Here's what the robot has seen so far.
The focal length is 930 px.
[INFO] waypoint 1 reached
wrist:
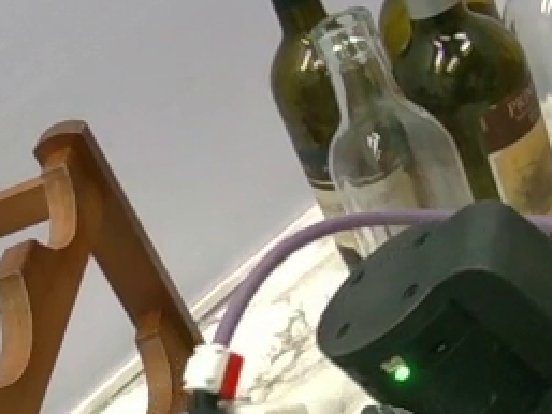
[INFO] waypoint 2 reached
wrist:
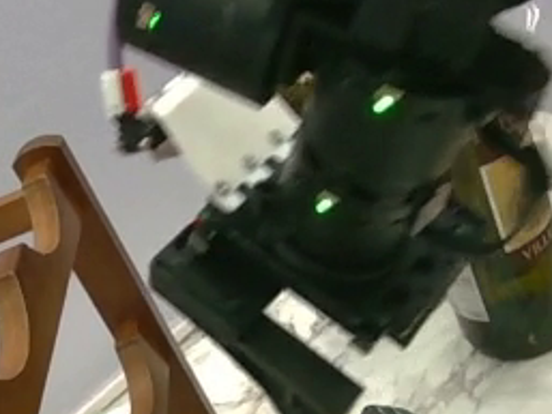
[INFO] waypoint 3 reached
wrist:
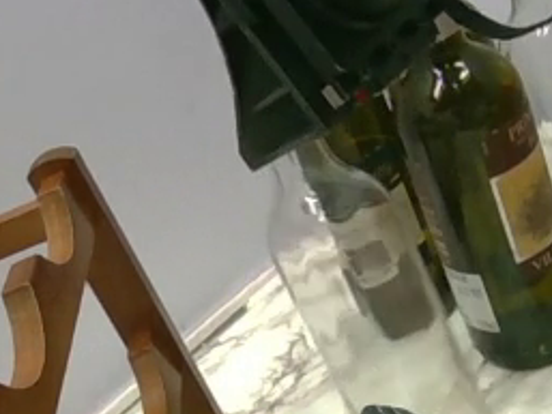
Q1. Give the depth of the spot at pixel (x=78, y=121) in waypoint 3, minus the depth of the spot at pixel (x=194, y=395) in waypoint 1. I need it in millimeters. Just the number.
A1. 368

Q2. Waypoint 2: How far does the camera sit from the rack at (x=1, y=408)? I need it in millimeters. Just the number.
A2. 323

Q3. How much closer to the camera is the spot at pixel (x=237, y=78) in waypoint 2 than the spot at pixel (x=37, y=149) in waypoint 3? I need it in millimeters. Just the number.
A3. 387

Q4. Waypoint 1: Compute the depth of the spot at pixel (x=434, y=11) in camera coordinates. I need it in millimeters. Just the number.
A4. 528

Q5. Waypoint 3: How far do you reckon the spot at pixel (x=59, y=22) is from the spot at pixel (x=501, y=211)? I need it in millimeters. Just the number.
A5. 356

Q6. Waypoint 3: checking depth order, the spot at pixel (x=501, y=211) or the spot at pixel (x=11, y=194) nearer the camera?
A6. spot at pixel (x=501, y=211)

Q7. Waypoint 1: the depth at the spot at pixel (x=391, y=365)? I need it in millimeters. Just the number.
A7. 282

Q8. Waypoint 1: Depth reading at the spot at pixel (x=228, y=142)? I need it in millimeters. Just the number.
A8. 820

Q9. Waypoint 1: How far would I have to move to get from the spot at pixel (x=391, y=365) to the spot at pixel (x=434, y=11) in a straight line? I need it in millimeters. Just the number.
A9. 292

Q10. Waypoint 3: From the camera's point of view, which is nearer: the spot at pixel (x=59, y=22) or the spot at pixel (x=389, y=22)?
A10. spot at pixel (x=389, y=22)

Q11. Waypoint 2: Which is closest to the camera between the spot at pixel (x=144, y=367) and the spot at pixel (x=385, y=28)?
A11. spot at pixel (x=385, y=28)

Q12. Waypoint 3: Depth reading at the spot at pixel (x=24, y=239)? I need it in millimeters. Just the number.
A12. 509

